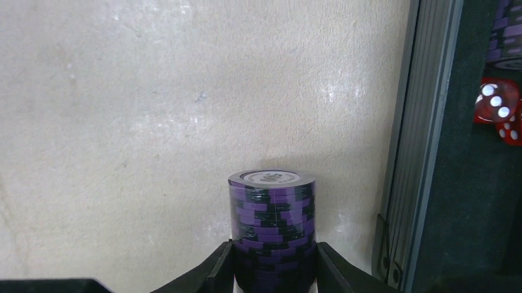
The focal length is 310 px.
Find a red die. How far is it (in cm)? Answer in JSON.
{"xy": [498, 98], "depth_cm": 11.6}
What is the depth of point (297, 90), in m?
0.164
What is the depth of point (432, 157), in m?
0.117
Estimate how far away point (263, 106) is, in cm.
16.6
